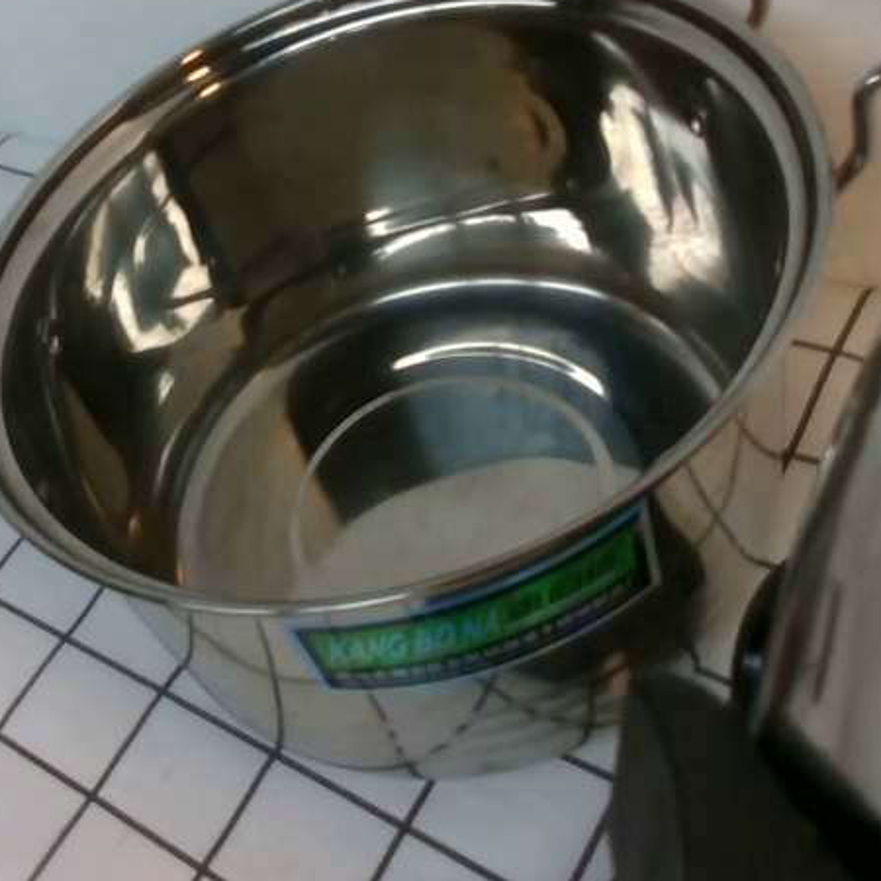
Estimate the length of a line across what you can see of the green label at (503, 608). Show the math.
Physical size ≈ 8.4 cm
Opposite edges: (319, 673), (653, 556)
Size in pixels = √((653 - 319)² + (673 - 556)²) = 354 px
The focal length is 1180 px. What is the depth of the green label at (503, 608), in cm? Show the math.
Distance = focal length × physical size / size in pixels = 1180 × 8.4 / 354 = 28.0 cm
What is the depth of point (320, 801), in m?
0.365
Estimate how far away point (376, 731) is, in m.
0.325
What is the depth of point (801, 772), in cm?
10.6
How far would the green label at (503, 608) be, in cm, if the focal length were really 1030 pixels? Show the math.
Distance = focal length × physical size / size in pixels = 1030 × 8.4 / 354 = 24.4 cm
